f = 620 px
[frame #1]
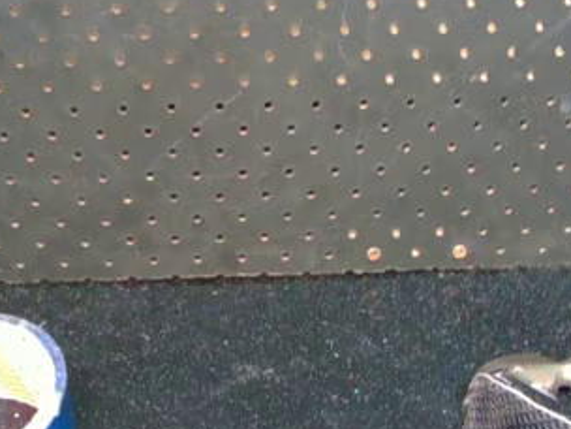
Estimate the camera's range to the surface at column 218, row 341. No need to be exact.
around 0.34 m
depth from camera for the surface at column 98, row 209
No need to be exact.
around 0.35 m
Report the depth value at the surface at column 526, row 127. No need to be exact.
around 0.38 m
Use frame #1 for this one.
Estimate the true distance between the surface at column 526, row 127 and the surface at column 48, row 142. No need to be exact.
around 0.27 m
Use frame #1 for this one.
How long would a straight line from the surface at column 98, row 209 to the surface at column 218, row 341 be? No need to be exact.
around 0.10 m
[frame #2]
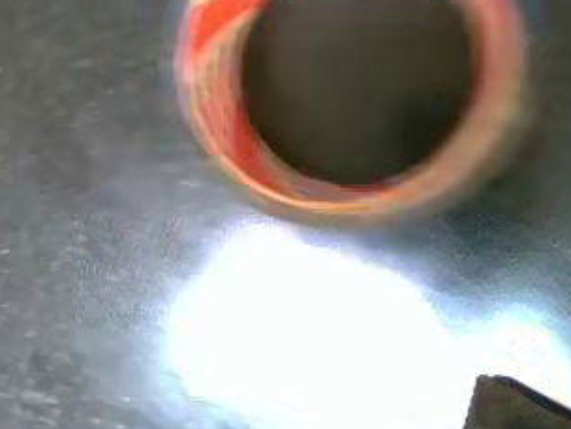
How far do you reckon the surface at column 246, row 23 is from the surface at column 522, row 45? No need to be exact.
around 0.09 m
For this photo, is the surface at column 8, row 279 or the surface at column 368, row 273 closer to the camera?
the surface at column 368, row 273
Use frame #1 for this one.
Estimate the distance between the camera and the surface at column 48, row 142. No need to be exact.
around 0.32 m
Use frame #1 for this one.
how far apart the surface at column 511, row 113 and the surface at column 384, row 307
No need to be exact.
around 0.13 m
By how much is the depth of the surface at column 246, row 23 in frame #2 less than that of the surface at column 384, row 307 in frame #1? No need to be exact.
0.15 m
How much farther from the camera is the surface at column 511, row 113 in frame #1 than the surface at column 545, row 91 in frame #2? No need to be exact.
0.16 m
